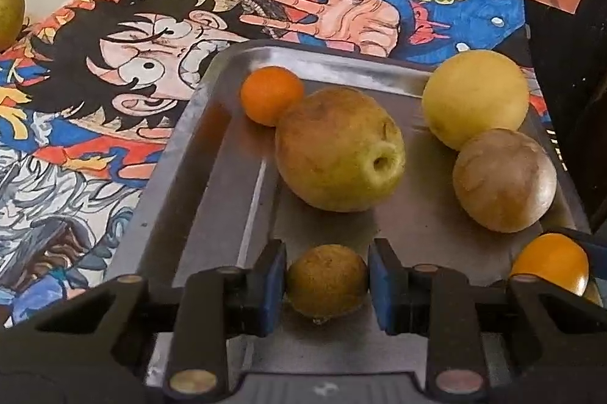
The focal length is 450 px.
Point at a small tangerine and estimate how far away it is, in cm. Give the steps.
Location: (269, 94)
Edge pixels: (246, 116), (290, 71)
Size in pixels = √((290 - 246)² + (116 - 71)²) = 63 px
Actual size ≈ 3.3 cm
Depth = focal length · actual size / size in pixels = 450 · 3.3 / 63 = 23.6 cm
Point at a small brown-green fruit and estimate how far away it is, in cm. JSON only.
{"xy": [326, 280], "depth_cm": 13.0}
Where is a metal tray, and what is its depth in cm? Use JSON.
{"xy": [226, 145], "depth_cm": 21.9}
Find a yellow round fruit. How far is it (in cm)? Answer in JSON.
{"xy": [476, 99], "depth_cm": 21.8}
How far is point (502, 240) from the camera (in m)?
0.200
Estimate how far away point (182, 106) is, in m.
0.238
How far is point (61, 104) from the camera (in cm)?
21.8
